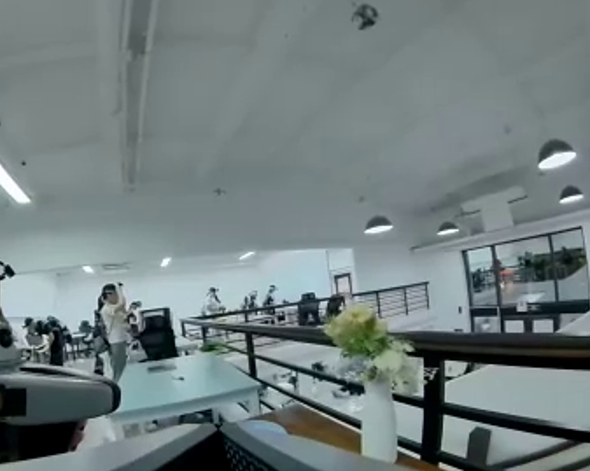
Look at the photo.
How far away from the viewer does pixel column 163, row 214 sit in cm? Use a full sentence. The range from the camera to pixel column 163, row 214 is 422 centimetres.
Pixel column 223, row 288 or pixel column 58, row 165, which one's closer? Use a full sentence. For pixel column 58, row 165 versus pixel column 223, row 288, closer to the camera is pixel column 58, row 165.
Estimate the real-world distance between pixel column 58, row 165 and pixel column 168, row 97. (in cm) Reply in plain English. Straight-line distance, pixel column 58, row 165 to pixel column 168, row 97: 186 centimetres.
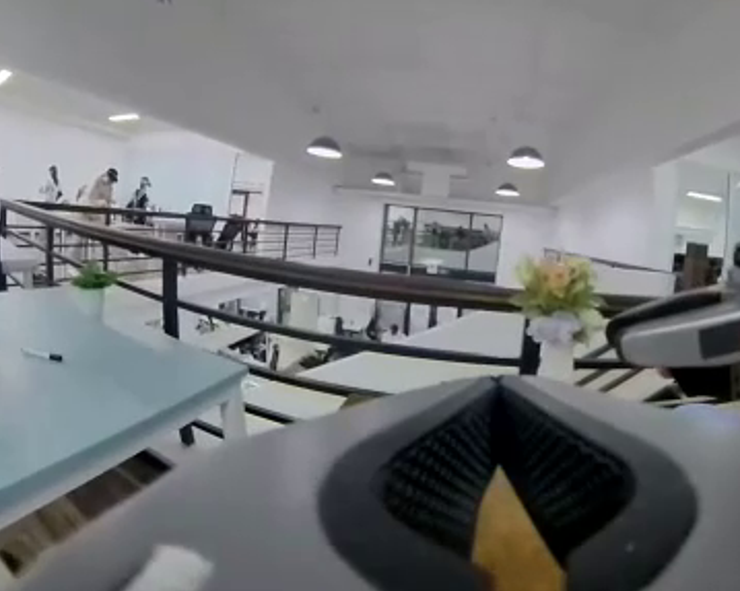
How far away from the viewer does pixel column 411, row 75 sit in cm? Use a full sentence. The range from the camera to pixel column 411, row 75 is 378 centimetres.
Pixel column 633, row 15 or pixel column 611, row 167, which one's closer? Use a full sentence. For pixel column 611, row 167 versus pixel column 633, row 15, closer to the camera is pixel column 633, row 15.
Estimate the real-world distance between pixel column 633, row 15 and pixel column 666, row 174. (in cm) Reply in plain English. Straight-line distance, pixel column 633, row 15 to pixel column 666, row 174: 187 centimetres.
